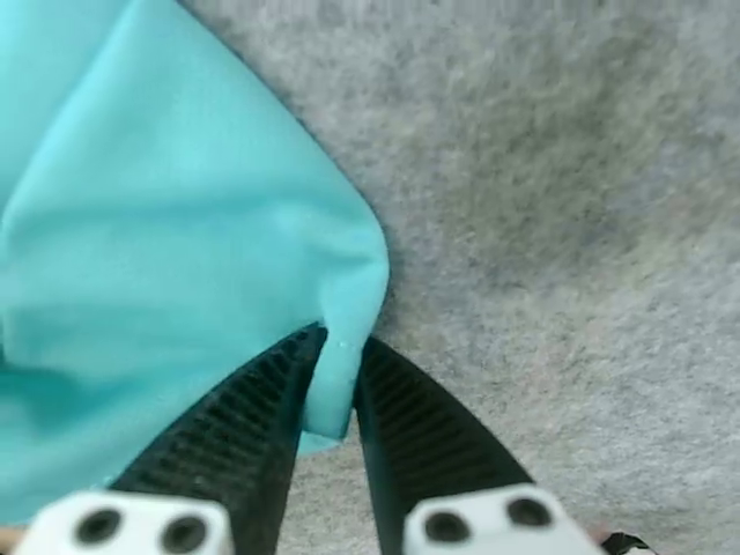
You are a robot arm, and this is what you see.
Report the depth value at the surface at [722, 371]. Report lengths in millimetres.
154
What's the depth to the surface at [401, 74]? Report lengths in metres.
0.094
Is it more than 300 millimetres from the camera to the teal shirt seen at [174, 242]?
no
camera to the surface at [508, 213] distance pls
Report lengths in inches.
4.4
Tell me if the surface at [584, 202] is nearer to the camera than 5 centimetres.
no
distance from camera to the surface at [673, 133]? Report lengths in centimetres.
10.3
